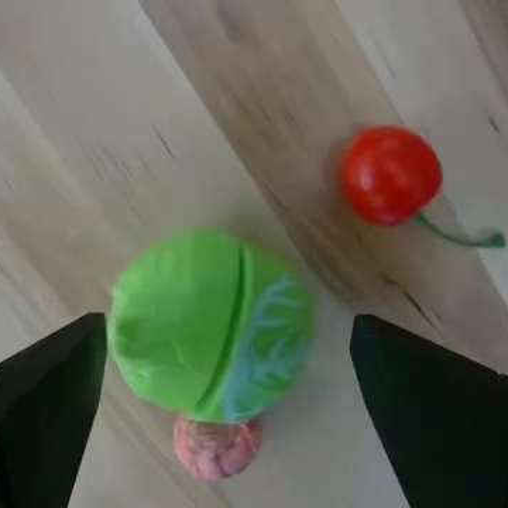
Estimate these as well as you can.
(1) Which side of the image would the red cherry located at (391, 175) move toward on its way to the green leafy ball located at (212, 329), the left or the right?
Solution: left
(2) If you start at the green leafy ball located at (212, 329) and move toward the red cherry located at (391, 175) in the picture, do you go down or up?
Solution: up
